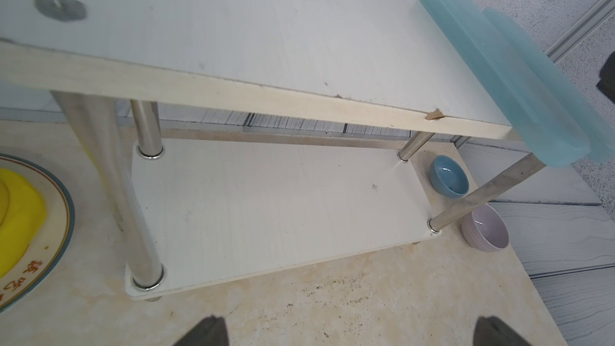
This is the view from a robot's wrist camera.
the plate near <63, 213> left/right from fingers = left: 333 millimeters
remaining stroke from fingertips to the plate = 202 millimeters
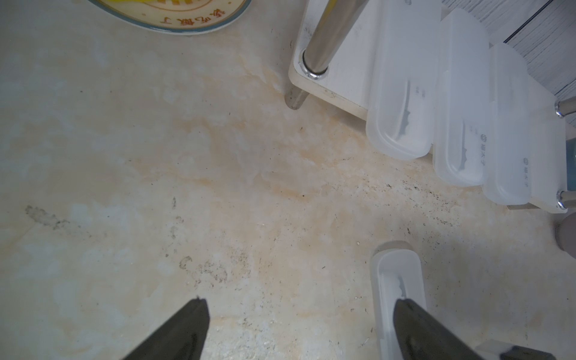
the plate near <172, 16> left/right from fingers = left: 125 millimeters
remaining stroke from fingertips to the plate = 197 millimeters
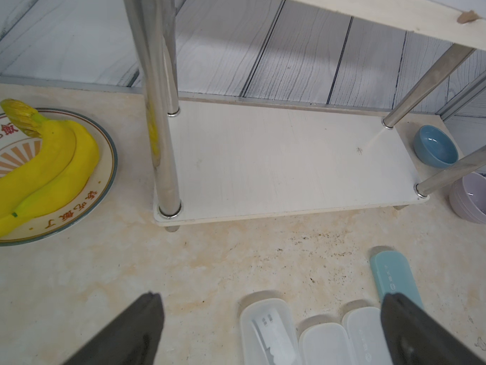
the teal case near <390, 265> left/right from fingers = right: 223 millimeters
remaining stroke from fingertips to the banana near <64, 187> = 190 millimeters
